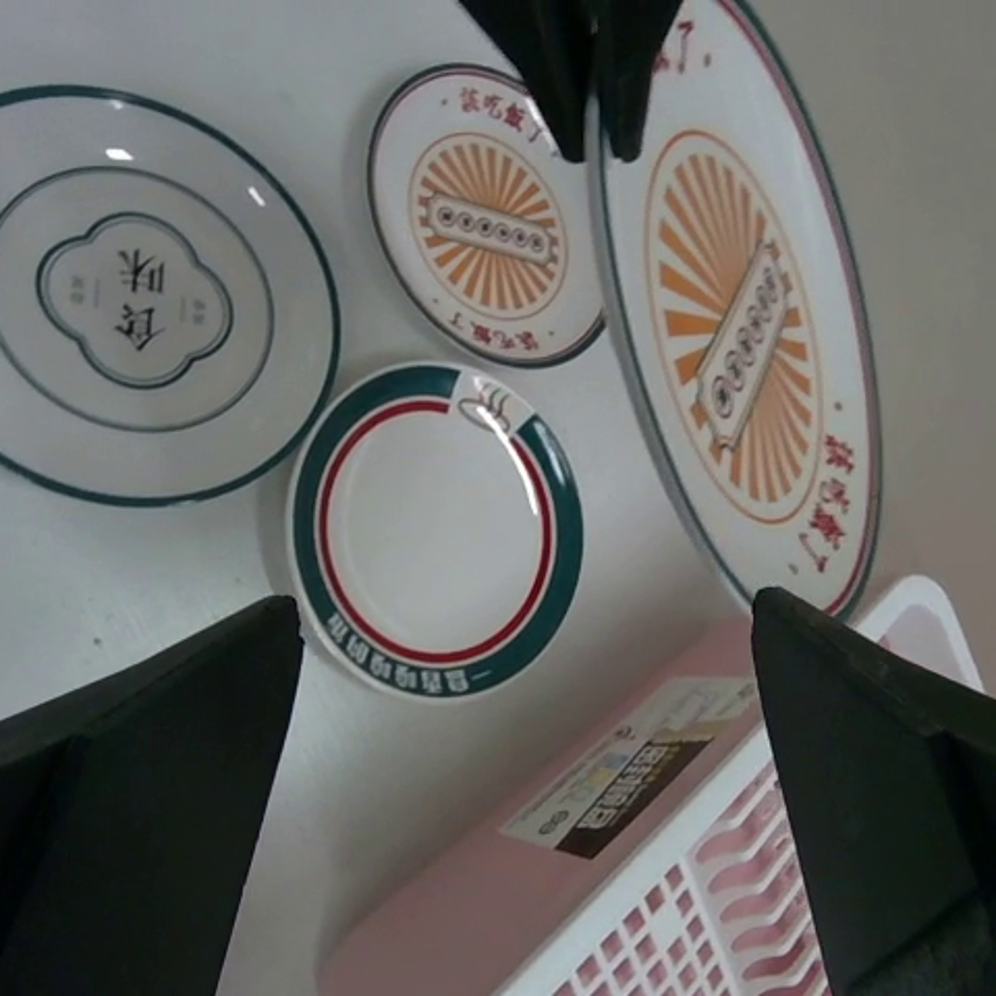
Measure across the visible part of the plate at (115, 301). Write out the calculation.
Actual span ≈ 17.8 cm
Opposite edges: (113, 94), (113, 503)
Span in pixels = 503 - 94 = 409 px
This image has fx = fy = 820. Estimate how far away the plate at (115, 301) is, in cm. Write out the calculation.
Distance from the camera = focal length * actual span / span in pixels = 820 * 17.8 / 409 = 35.7 cm
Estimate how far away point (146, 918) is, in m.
0.092
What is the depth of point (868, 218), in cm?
54.4
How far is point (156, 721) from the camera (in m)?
0.095
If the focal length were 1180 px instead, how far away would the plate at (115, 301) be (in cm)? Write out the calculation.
Distance from the camera = focal length * actual span / span in pixels = 1180 * 17.8 / 409 = 51.4 cm
